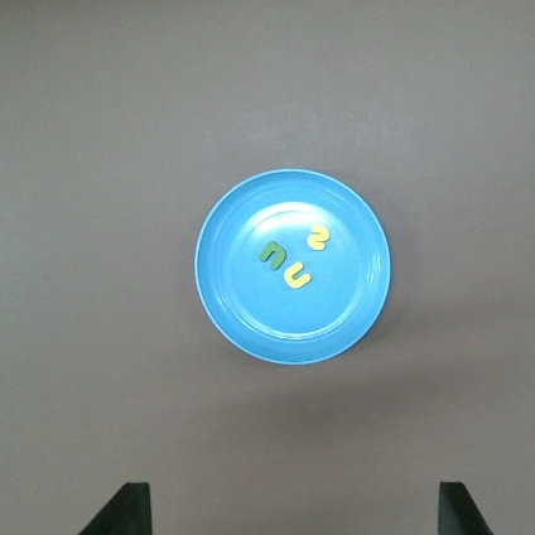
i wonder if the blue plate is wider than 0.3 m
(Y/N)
N

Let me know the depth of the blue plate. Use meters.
The depth of the blue plate is 0.511 m.

